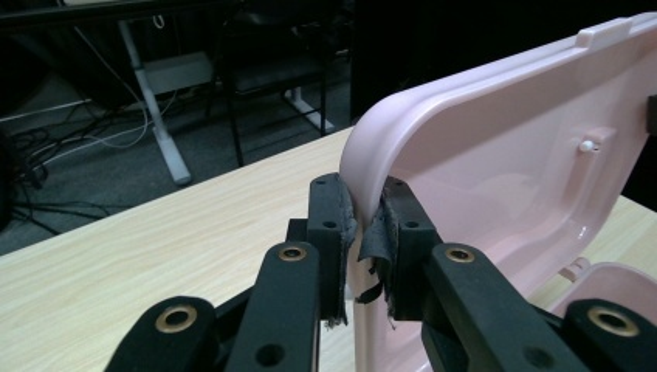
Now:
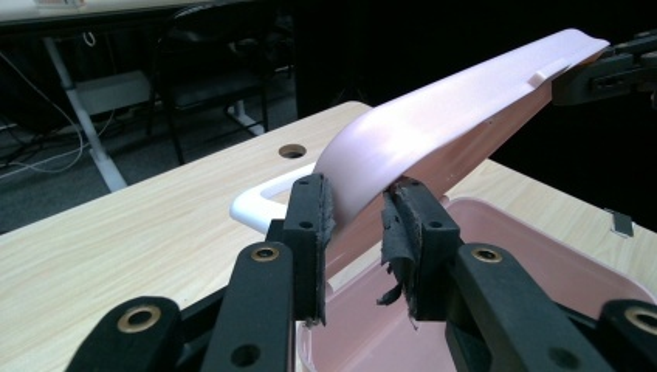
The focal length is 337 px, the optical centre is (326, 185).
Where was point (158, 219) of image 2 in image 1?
[220, 227]
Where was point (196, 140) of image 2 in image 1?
[251, 123]
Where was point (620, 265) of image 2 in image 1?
out of view
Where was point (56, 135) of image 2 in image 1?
[124, 112]
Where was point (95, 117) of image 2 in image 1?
[159, 96]
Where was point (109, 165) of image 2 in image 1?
[169, 144]
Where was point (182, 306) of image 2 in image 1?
hidden
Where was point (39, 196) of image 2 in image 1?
[108, 170]
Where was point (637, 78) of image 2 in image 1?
out of view
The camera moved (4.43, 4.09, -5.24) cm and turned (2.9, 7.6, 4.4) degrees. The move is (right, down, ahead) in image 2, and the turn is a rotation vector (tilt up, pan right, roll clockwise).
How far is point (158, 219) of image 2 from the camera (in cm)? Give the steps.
Same point in image 1: (220, 227)
Lens distortion: small
Without the rotation = (220, 227) rotated by (-2.9, -7.6, -4.4) degrees = (172, 257)
Parallax in y = 257 - 219 = 38 px
Pixels from centre = 257 - 185 = 72 px
Depth = (focal length · move down - pixels from centre · move ahead) / parallax = (337 · 4.09 - 72 · (-5.24)) / 38 = (1378.33 - (-377.28)) / 38 = 1755.61 / 38 = 46.2 cm
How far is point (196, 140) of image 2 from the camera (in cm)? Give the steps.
Same point in image 1: (251, 123)
Lens distortion: small
Without the rotation = (251, 123) rotated by (-2.9, -7.6, -4.4) degrees = (199, 146)
Parallax in y = 146 - 140 = 6 px, too small to triangulate
Depth ≈ 179.2 cm
